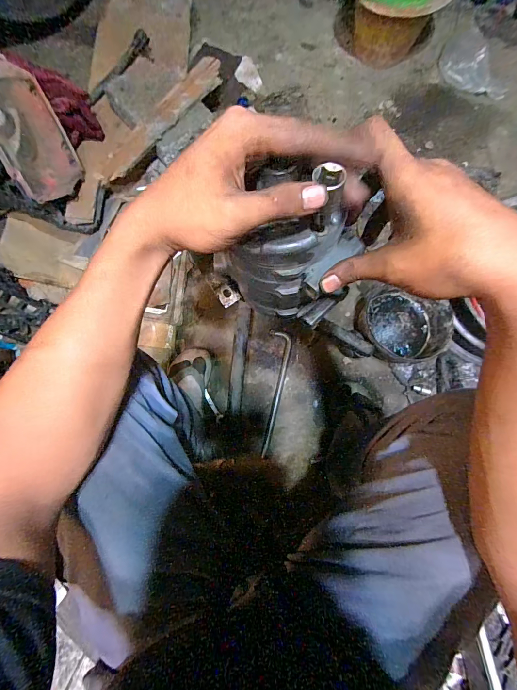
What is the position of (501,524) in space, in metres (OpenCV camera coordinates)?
(0.171, 0.129, 0.235)

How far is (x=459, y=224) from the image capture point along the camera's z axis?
0.690 ft

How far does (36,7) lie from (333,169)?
128.1 centimetres

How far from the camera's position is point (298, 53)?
3.277 ft

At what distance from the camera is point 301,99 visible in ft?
3.117

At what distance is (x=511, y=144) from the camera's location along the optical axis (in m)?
0.917

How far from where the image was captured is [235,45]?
1001 millimetres

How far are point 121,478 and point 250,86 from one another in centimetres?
109.8

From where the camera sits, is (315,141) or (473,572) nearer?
(315,141)

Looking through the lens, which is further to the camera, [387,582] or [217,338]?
[217,338]

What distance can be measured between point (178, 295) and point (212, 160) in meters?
0.629

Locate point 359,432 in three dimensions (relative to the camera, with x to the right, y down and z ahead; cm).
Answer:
(22.6, 20.3, 74.5)

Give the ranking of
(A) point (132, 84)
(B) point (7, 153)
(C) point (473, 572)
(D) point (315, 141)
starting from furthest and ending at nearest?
1. (A) point (132, 84)
2. (B) point (7, 153)
3. (C) point (473, 572)
4. (D) point (315, 141)

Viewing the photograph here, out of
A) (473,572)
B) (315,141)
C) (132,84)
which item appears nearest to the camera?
(315,141)

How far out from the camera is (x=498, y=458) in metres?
0.230

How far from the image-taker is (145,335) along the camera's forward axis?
78.1 cm

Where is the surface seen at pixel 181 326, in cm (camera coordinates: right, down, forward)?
(-19.6, -4.1, 80.6)

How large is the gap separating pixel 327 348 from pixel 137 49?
3.179ft

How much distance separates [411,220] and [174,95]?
0.846 m

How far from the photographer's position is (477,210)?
20.8cm

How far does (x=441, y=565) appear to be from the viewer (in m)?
0.301

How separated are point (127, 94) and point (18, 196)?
1.212 ft

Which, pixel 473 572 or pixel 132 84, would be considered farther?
pixel 132 84
